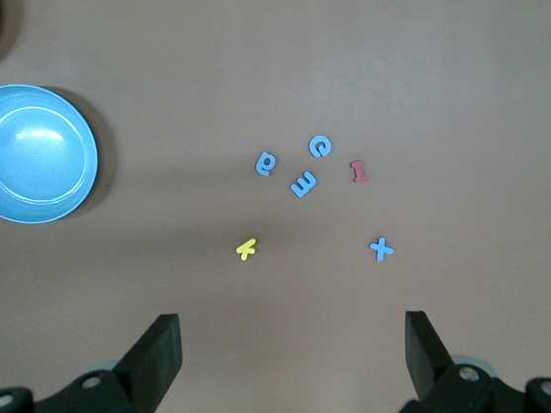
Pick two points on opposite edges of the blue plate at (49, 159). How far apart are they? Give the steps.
Physical span ≈ 18.9 cm
Edges: (48, 90), (48, 221)
Span in the image = 221 − 90 = 131 px
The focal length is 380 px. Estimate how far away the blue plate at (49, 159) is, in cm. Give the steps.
Depth = focal length × physical span ÷ span in the image = 380 × 18.9 ÷ 131 = 54.8 cm
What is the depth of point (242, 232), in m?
0.590
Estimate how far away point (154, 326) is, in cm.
13.6
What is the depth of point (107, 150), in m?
0.565
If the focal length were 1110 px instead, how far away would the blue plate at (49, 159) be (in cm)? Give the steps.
Depth = focal length × physical span ÷ span in the image = 1110 × 18.9 ÷ 131 = 160.1 cm
